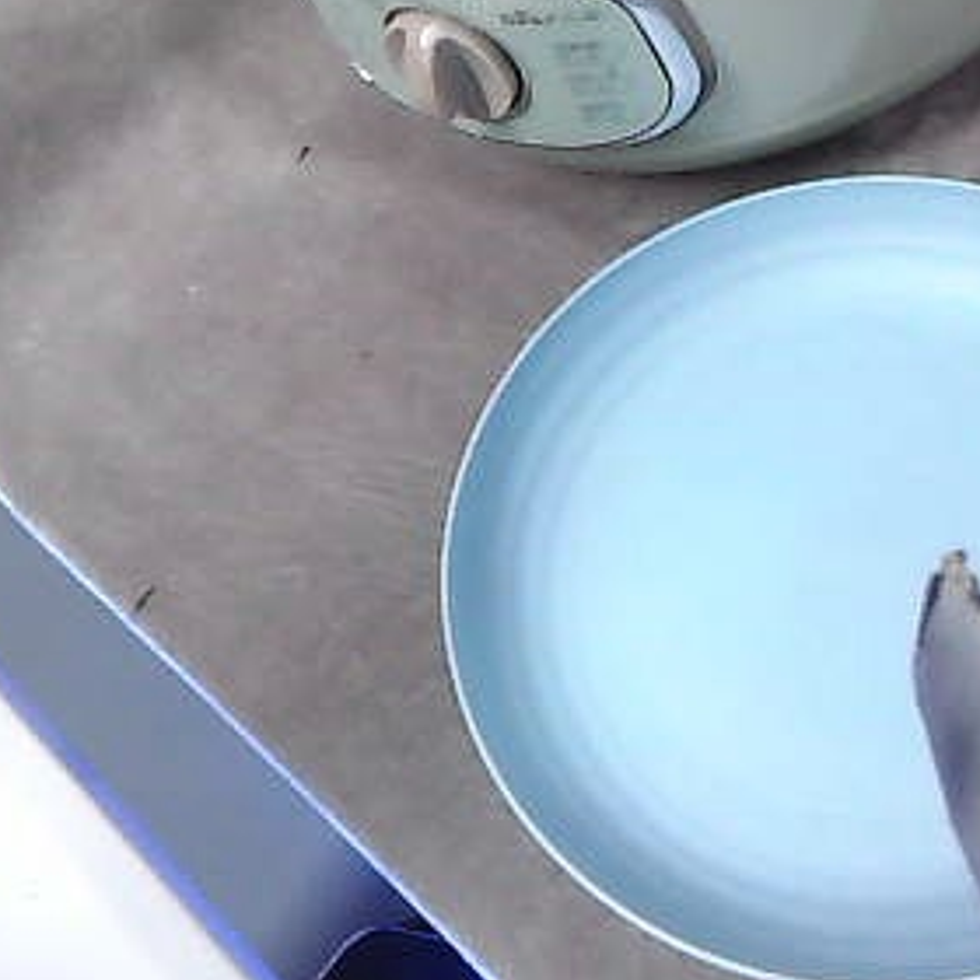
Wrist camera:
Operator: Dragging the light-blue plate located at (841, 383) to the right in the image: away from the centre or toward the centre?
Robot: Away from the centre
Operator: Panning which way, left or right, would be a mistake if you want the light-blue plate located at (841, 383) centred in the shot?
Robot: Left
